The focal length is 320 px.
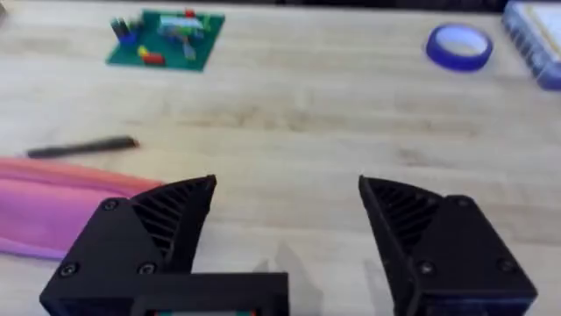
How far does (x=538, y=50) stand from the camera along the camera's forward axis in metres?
0.487

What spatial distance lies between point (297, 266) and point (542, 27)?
0.536 m

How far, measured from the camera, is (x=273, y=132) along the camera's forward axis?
43.0 cm

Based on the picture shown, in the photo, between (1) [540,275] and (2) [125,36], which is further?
(2) [125,36]

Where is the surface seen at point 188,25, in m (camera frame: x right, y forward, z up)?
(-0.161, 0.535, 0.214)

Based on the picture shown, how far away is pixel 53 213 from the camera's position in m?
0.289

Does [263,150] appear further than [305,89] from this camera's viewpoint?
No

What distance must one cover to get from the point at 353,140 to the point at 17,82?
1.689ft

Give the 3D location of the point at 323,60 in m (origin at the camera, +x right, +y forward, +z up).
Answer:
(0.064, 0.522, 0.152)

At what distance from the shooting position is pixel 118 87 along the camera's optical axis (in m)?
0.485

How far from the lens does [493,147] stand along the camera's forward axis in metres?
0.414

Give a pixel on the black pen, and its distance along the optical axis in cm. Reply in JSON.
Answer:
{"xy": [83, 148], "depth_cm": 40.9}

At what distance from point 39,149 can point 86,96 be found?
0.351 ft

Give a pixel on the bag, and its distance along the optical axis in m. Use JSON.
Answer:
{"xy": [61, 207], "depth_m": 0.284}

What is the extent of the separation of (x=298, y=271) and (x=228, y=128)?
0.210m

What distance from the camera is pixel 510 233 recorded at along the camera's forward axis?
0.343 m

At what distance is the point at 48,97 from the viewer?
1.545ft

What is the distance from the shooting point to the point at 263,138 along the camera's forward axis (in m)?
0.423

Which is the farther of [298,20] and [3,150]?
[298,20]
